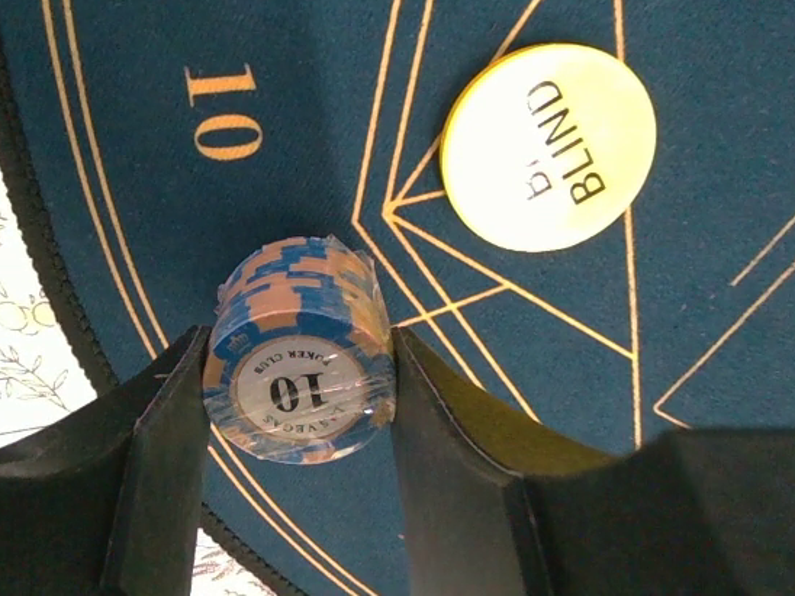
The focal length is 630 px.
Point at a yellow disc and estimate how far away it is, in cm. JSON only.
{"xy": [549, 128], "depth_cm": 14.4}
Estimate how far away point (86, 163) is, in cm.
15.3
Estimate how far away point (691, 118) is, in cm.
14.9
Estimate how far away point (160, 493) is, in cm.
9.1
